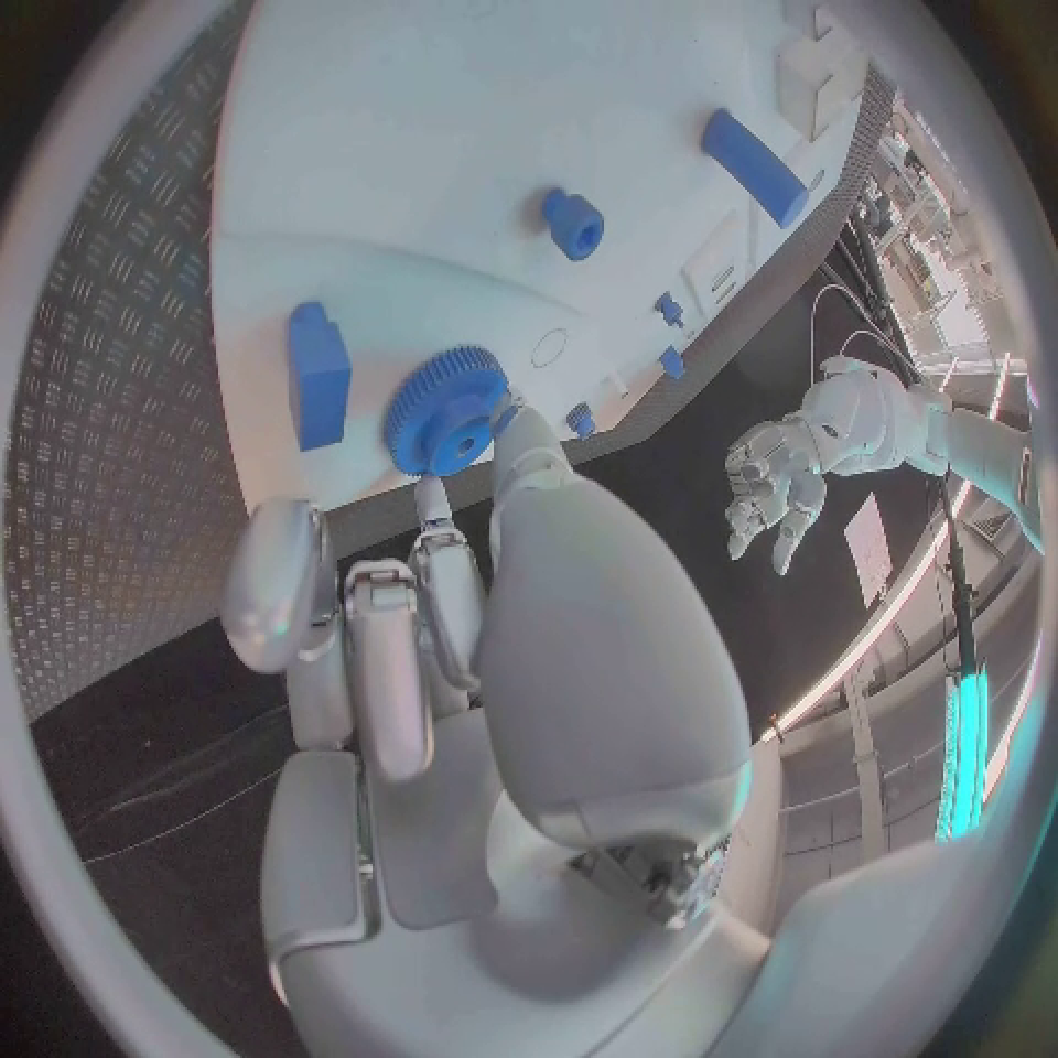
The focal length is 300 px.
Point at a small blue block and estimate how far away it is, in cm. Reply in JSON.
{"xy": [320, 373], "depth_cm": 5.2}
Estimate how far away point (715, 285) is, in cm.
17.4
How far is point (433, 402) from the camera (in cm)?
10.9
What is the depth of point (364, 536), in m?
0.194
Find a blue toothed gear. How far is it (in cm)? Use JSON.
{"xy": [439, 419], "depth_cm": 11.4}
